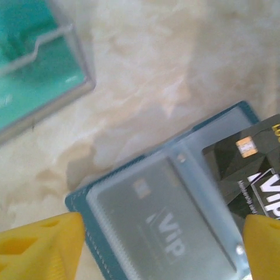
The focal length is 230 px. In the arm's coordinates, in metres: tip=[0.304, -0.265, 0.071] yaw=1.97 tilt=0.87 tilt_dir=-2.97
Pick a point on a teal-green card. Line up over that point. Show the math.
Teal-green card: at (20, 70)
Going straight down, the gripper lands at: (142, 228)
Offset right in the picture ≈ -0.079 m
Offset up in the picture ≈ 0.085 m
Picture right, in the arm's axes = (cos(yaw), sin(yaw)) = (cos(1.97), sin(1.97)) = (-0.389, 0.921)
Picture up, in the arm's axes = (-sin(yaw), cos(yaw)) = (-0.921, -0.389)
Move = offset right · picture right + offset up · picture up = -0.079 · (-0.389, 0.921) + 0.085 · (-0.921, -0.389) = (-0.048, -0.106) m
Target = tip + move = (0.304, -0.265) + (-0.048, -0.106) = (0.256, -0.371) m
Length of the move = √((-0.048)² + (-0.106)²) = 0.116 m
Lined up before the move (within 0.02 m)? 0.116 ≥ 0.02, so no
